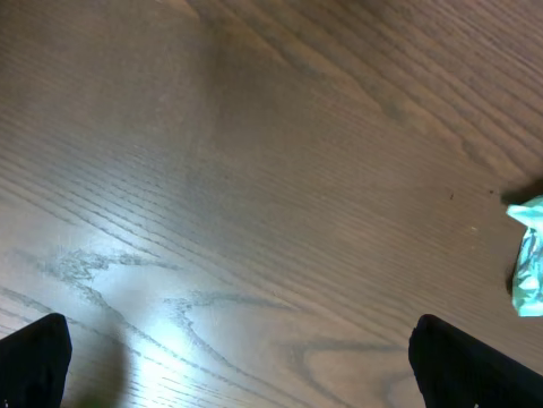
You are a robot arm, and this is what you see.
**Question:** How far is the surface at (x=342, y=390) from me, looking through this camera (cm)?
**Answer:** It's 35.4 centimetres away.

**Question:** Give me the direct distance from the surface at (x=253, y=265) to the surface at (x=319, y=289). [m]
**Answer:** 0.064 metres or so.

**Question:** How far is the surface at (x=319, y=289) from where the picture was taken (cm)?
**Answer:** It's roughly 33.0 centimetres from the lens.

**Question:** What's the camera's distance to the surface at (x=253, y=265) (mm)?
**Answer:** The depth is 314 millimetres.

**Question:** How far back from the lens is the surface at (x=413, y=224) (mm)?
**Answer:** 337 millimetres.

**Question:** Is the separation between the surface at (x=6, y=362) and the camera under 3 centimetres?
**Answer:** no

